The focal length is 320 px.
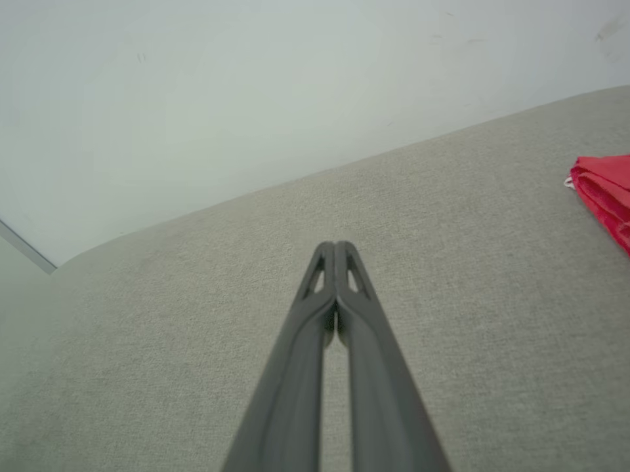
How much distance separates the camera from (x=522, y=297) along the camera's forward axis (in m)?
0.20

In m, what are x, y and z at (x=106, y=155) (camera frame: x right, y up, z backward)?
(-0.469, 0.184, -0.731)

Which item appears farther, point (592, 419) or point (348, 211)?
point (348, 211)

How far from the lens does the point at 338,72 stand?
552mm

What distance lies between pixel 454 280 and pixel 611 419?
0.375 feet

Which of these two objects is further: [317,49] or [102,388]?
[317,49]

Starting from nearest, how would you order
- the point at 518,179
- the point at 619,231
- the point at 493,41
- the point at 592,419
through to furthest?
the point at 592,419, the point at 619,231, the point at 518,179, the point at 493,41

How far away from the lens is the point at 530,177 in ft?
0.93

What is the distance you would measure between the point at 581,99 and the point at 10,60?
988mm

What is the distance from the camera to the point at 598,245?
208mm

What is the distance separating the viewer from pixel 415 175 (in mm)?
366

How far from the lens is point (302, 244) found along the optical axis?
0.34m

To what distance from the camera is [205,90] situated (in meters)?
0.61

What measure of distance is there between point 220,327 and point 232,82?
18.63 inches

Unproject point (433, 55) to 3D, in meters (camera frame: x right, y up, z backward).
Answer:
(0.196, 0.301, -0.512)

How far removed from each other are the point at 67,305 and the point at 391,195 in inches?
19.10

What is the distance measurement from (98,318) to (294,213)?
0.897 feet

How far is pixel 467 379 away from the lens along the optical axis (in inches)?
7.23

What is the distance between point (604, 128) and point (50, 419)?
61.5cm

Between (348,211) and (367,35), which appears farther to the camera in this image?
(367,35)

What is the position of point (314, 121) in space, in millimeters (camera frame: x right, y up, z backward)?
(-2, 222, -612)

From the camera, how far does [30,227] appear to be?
0.93 metres

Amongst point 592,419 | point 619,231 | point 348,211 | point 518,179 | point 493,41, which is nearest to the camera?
point 592,419
